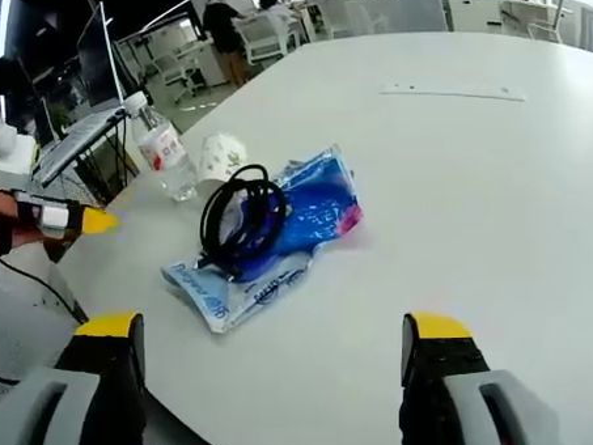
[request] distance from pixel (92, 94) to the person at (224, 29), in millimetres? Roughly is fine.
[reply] 3025 mm
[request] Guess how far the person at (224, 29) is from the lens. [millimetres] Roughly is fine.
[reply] 2762 mm
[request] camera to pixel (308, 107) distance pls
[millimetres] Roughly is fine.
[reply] 510 mm
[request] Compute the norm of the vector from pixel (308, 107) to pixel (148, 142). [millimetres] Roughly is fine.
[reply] 316 mm
